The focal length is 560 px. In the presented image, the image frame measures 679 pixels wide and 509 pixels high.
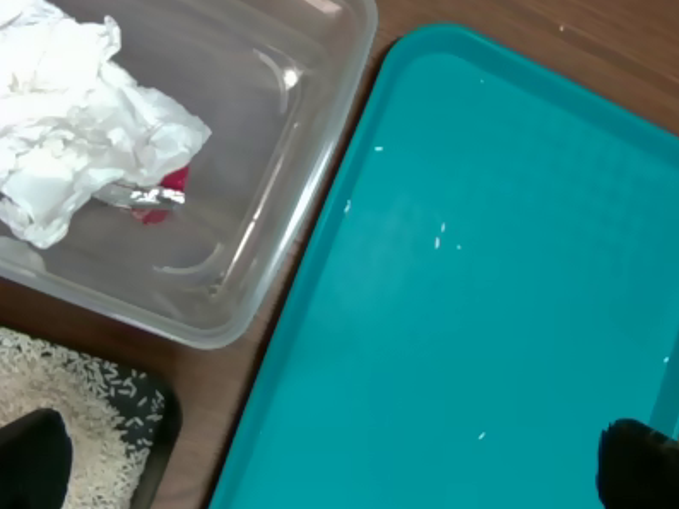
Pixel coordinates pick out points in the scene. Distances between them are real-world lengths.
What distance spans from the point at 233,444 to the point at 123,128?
0.635ft

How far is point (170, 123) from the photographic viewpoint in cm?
28.7

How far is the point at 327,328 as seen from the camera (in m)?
0.36

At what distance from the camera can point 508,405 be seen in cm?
38.9

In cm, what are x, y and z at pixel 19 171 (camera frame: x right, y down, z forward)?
(-15.5, -4.0, 26.6)

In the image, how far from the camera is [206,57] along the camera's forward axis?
0.34m

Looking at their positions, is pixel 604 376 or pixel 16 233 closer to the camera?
pixel 16 233

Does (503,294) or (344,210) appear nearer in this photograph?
(344,210)

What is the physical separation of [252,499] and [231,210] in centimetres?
18.1

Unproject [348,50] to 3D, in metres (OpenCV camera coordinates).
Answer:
(0.004, -0.099, 0.266)

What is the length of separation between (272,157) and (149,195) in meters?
0.09

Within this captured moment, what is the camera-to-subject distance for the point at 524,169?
0.39 meters

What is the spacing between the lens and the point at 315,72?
1.132 ft

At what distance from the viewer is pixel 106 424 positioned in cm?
32.3

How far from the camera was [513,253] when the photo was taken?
388 millimetres

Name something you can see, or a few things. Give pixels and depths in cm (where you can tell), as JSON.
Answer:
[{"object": "crumpled napkin", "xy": [47, 106], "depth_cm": 27.3}, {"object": "clear tub", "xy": [286, 125]}, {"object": "red wrapper", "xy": [168, 190], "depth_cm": 29.1}]

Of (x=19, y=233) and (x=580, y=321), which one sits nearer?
(x=19, y=233)

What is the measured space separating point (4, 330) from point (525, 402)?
13.21 inches
